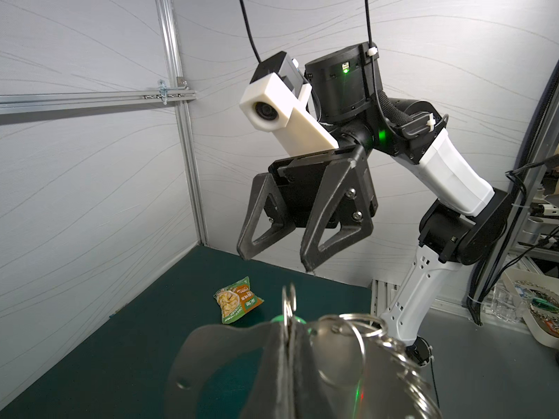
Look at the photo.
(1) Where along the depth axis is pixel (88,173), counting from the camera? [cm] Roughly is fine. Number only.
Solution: 63
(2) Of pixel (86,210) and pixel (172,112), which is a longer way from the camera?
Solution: pixel (172,112)
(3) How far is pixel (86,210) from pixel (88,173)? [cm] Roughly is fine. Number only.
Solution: 9
